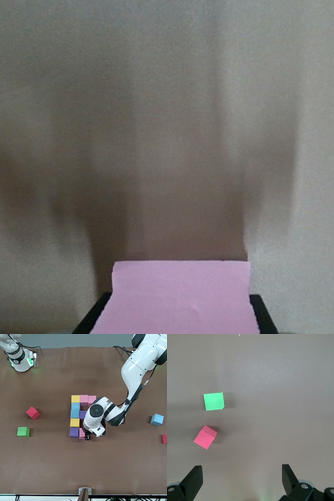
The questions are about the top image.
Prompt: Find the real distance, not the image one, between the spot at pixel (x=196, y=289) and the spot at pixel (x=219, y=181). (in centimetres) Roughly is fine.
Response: 5 centimetres

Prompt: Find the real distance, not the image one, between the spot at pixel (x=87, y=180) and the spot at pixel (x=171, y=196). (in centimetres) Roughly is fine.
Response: 4 centimetres

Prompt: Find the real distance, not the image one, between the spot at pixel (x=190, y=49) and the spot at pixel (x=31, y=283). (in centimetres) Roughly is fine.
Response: 13 centimetres

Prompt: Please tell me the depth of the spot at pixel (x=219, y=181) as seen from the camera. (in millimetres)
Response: 160 millimetres

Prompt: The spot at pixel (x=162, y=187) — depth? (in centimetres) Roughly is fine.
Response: 16 centimetres

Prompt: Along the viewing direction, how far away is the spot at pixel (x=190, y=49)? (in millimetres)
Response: 147 millimetres

